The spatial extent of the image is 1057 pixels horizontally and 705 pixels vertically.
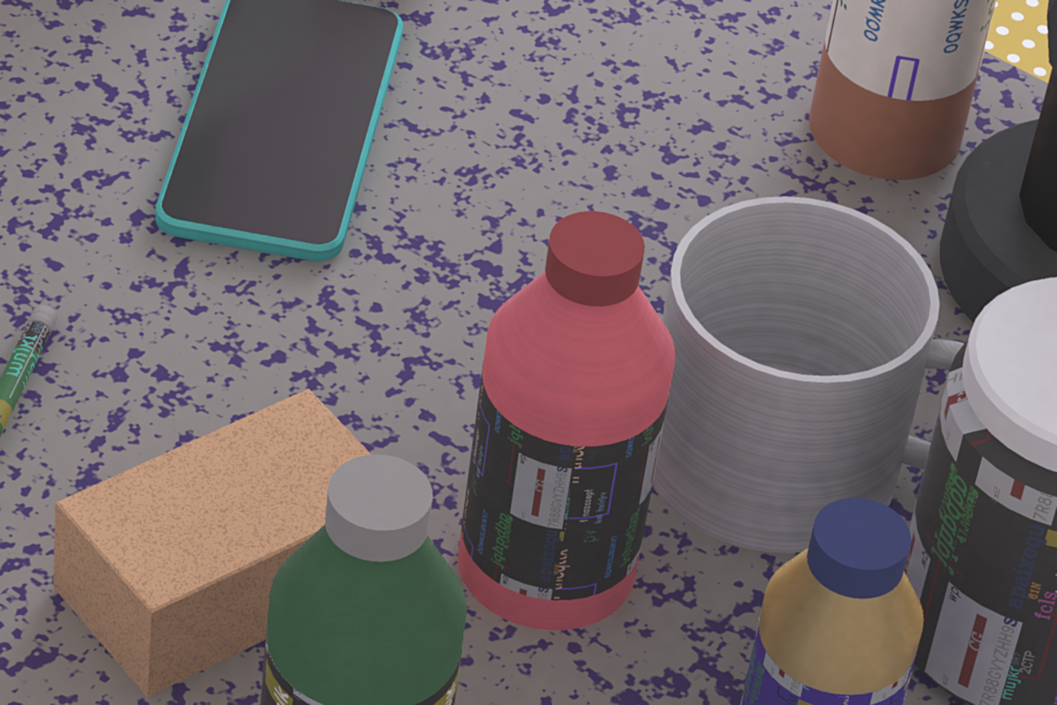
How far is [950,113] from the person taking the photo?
4.627ft

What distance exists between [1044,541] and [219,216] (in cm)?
35.1

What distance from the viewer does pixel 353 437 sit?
4.061 feet

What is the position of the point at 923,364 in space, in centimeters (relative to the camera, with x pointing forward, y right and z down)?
(125.2, 13.3, 0.4)

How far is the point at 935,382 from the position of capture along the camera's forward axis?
1347mm

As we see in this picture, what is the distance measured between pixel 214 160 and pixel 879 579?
14.46 inches

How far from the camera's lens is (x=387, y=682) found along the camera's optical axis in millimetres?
1078

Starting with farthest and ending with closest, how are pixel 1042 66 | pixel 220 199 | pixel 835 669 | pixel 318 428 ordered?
1. pixel 1042 66
2. pixel 220 199
3. pixel 318 428
4. pixel 835 669

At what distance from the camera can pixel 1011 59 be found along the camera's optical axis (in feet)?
8.88

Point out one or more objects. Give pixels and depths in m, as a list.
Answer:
- mug (803, 319): 1.321 m

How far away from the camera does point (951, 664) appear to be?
1224mm

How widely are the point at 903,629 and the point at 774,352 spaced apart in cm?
21.2

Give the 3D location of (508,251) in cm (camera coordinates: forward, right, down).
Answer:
(137.4, -0.7, -3.7)

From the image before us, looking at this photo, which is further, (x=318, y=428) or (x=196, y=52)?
(x=196, y=52)

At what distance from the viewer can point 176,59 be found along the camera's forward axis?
1.43 m

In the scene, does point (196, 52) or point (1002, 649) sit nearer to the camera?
point (1002, 649)

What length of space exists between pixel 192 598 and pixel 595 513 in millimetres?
133

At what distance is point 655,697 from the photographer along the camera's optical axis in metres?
1.23
